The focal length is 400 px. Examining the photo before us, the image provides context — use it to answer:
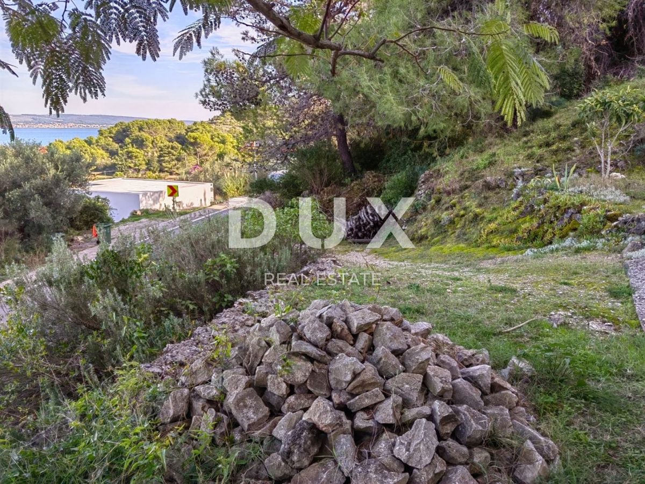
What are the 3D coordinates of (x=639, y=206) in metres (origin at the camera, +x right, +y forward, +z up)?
(4.26, 5.38, 0.47)

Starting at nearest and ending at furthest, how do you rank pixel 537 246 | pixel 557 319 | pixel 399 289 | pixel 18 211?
pixel 557 319, pixel 399 289, pixel 537 246, pixel 18 211

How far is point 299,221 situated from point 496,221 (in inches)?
141

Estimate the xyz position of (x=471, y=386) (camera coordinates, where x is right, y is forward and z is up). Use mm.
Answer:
(613, 1642, -593)

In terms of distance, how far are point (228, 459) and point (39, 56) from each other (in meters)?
1.33

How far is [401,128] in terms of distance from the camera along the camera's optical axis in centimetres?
1113

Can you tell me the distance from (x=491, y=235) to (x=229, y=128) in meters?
16.0

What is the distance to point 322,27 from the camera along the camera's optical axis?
1.07m

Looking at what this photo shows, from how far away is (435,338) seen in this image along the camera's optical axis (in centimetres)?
207

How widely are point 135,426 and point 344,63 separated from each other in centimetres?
787

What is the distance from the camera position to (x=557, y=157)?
7598 millimetres

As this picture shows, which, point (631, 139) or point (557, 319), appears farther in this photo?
point (631, 139)

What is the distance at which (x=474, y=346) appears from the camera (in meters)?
2.34

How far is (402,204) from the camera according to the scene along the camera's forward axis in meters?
9.50

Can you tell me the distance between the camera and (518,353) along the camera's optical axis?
86.7 inches

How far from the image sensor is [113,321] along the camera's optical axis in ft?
8.22

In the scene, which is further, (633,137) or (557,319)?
(633,137)

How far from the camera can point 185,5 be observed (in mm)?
1093

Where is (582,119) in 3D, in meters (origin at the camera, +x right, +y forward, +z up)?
(5.03, 7.71, 2.36)

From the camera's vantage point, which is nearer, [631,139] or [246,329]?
[246,329]

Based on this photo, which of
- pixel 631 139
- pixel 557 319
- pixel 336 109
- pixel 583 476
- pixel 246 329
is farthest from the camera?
pixel 336 109

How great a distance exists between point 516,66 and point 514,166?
7.73 meters

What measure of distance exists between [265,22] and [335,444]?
778 cm
